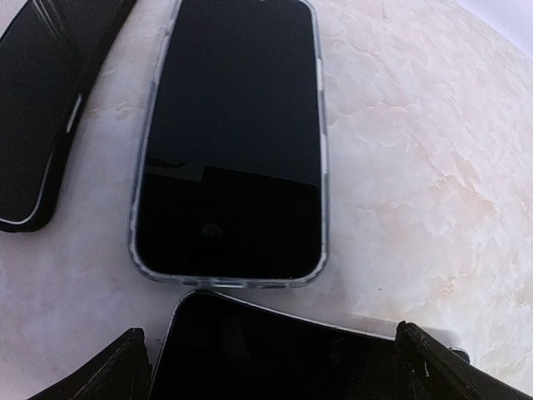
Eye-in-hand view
Operator: Would the gripper have to move left or right to meet the phone case near [195, 281]?
A) right
B) left
Robot: B
